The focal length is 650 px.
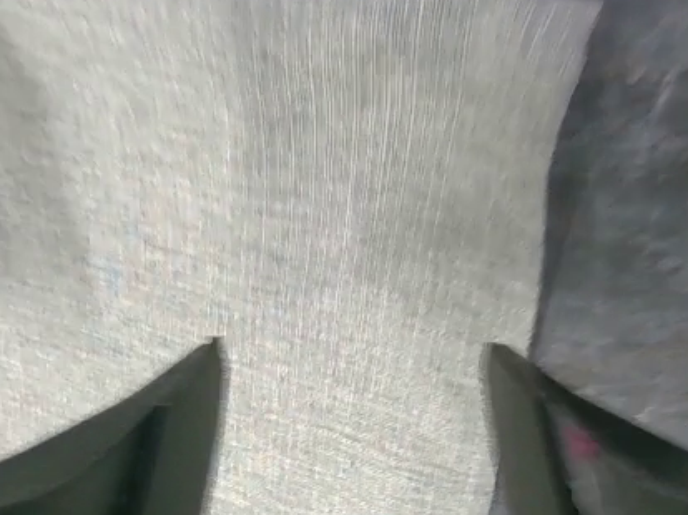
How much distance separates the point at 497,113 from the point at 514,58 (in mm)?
14

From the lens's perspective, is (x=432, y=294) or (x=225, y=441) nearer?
(x=432, y=294)

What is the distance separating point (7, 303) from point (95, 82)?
0.103 m

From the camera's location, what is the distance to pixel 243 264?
0.206m

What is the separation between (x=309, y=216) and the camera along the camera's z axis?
0.191 meters

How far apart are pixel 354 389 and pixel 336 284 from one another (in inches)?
1.39

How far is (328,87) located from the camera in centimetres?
17.6

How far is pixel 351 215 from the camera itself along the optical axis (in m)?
0.187

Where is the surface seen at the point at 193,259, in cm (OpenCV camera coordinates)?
(-4.9, 0.1, 21.3)

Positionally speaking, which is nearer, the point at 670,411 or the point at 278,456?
the point at 670,411

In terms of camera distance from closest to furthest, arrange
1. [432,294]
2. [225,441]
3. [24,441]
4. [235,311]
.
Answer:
[432,294]
[235,311]
[225,441]
[24,441]

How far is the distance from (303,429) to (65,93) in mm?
134

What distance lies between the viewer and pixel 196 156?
0.653 ft

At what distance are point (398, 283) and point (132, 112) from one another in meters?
0.097

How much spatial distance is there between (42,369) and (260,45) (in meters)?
0.162

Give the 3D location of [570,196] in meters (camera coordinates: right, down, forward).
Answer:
(0.057, -0.015, 0.163)

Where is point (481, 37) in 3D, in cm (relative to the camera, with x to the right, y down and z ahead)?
(3.4, -5.4, 15.8)

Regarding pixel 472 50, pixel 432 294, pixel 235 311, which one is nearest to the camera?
pixel 472 50

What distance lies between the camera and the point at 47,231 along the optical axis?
0.767 feet

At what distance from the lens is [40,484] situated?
0.074m

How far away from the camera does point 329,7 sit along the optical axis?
0.555ft

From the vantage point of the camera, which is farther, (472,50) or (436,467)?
(436,467)

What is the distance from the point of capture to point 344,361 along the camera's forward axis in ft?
0.667
